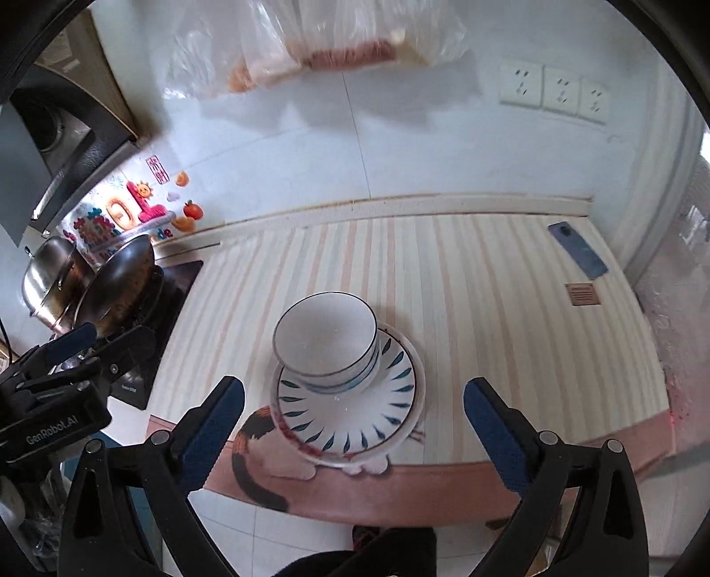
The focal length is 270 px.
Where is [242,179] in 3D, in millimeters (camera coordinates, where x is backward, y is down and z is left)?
(-485, -246, 230)

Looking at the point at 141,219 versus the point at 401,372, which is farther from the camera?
the point at 141,219

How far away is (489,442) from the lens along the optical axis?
0.085 meters

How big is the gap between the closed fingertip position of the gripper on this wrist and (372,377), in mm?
168

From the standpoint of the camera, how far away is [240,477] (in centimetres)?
29.5

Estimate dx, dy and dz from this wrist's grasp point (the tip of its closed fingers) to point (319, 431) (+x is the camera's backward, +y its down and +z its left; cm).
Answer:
(-16.8, 11.7, 4.3)

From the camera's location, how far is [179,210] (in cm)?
54.4

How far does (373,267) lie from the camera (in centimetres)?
46.5

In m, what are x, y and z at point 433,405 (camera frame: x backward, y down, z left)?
(-0.317, 0.131, -0.097)

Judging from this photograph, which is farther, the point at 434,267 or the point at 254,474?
the point at 434,267

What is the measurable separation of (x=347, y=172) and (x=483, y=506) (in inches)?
22.13

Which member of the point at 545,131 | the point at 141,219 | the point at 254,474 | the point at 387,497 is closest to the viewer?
the point at 387,497

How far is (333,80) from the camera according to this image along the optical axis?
1.059ft

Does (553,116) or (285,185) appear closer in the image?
(553,116)

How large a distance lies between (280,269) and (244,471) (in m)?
0.359

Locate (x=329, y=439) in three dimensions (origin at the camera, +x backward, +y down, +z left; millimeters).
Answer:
(-287, 159, 30)

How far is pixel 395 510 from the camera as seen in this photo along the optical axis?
0.248 metres

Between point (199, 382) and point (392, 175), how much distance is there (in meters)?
0.505

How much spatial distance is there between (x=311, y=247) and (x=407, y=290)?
0.216m

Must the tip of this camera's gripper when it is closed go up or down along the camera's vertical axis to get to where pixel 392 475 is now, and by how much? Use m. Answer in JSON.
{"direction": "down", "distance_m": 0.168}

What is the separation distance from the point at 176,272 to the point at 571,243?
90.3cm

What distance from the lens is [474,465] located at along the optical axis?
0.260m

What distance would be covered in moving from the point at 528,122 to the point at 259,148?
19.20 inches

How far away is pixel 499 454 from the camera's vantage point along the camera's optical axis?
7.5cm

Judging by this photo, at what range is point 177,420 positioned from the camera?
0.360 metres

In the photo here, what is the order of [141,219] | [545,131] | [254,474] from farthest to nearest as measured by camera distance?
[141,219]
[545,131]
[254,474]

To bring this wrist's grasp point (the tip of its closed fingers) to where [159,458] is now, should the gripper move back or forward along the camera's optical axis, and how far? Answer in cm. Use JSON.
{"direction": "back", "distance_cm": 7.4}
